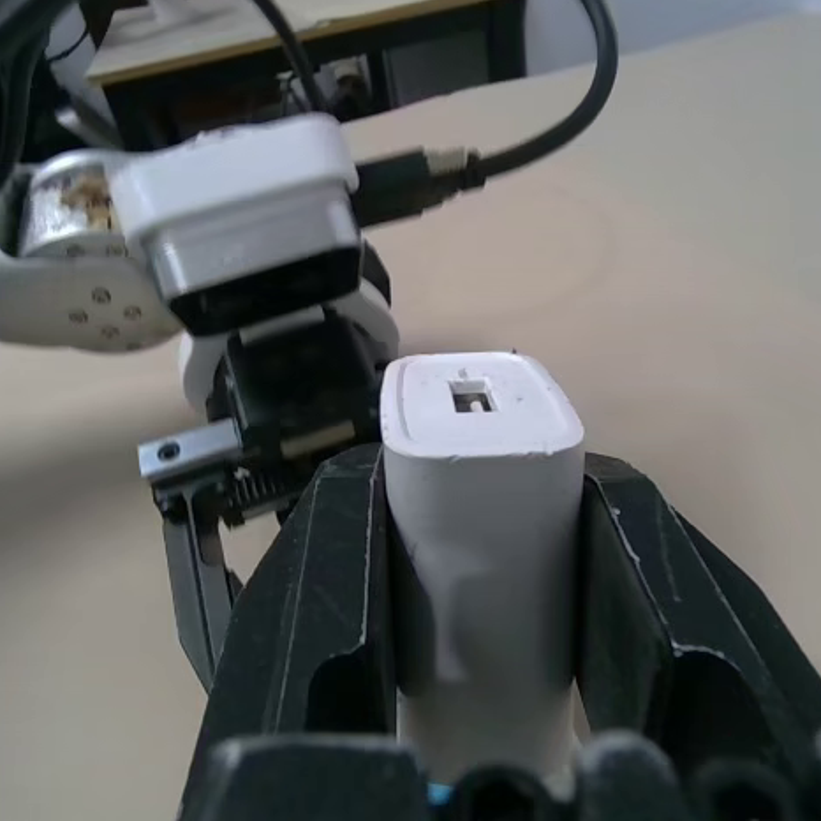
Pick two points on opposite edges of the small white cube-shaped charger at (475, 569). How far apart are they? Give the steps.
Actual span ≈ 1.8 cm
Edges: (411, 569), (573, 569)
Apparent span = 573 - 411 = 162 px
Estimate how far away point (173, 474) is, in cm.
16.7
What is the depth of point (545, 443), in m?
0.073
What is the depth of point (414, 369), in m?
0.091
